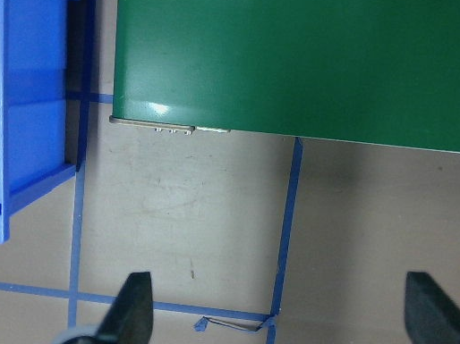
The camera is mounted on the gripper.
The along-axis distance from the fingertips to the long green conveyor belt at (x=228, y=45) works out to 9.2 in.
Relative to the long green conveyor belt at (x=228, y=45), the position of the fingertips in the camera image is lower.
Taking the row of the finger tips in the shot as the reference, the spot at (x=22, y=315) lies below it.
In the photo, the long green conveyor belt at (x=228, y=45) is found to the left of the gripper.
